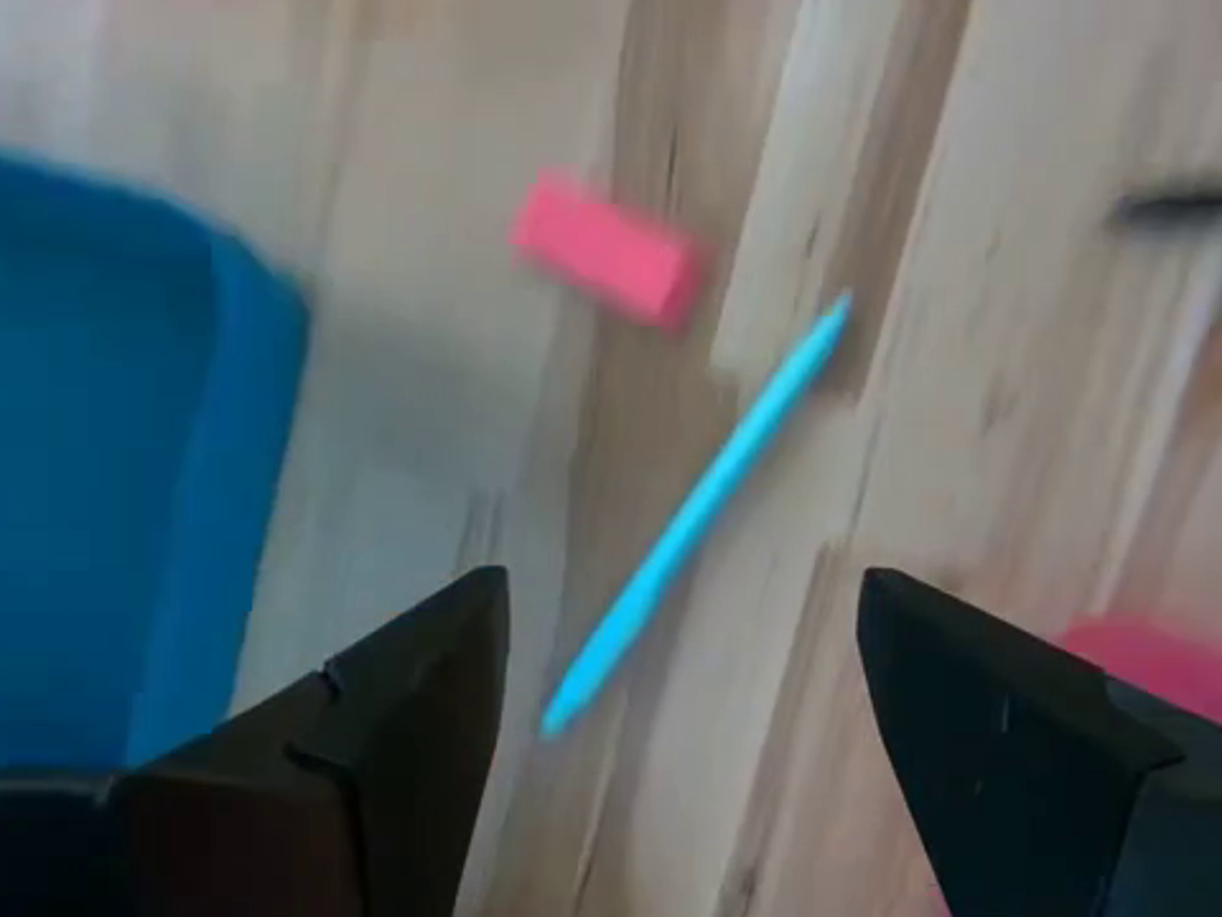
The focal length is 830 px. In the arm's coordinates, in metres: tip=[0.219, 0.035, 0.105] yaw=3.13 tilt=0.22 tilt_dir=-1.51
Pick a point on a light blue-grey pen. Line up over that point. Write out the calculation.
Light blue-grey pen: pixel (693, 510)
Going straight down, the gripper lands at: (669, 475)
Gap right in the image: about 0.007 m
Gap up in the image: about -0.009 m
Image right, in the arm's axes = (cos(yaw), sin(yaw)) = (cos(3.13), sin(3.13)) = (-1.000, 0.012)
Image up, in the arm's axes = (-sin(yaw), cos(yaw)) = (-0.012, -1.000)
Move = gap right * image right + gap up * image up = 0.007 * (-1.000, 0.012) + (-0.009) * (-0.012, -1.000) = (-0.007, 0.009) m
New position = tip + move = (0.219, 0.035) + (-0.007, 0.009) = (0.212, 0.044) m
Distance to move = sqrt((-0.007)^2 + 0.009^2) = 0.011 m
Lined up already (within 0.02 m)? 0.011 < 0.02, so yes
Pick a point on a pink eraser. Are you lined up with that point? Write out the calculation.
Pink eraser: pixel (607, 248)
Going straight down, the gripper lands at: (669, 475)
Gap right in the image: about -0.017 m
Gap up in the image: about 0.062 m
Image right, in the arm's axes = (cos(yaw), sin(yaw)) = (cos(3.13), sin(3.13)) = (-1.000, 0.012)
Image up, in the arm's axes = (-sin(yaw), cos(yaw)) = (-0.012, -1.000)
Move = gap right * image right + gap up * image up = -0.017 * (-1.000, 0.012) + 0.062 * (-0.012, -1.000) = (0.016, -0.062) m
New position = tip + move = (0.219, 0.035) + (0.016, -0.062) = (0.235, -0.027) m
Distance to move = sqrt(0.016^2 + (-0.062)^2) = 0.064 m
Lined up (within 0.02 m)? 0.064 >= 0.02, so no
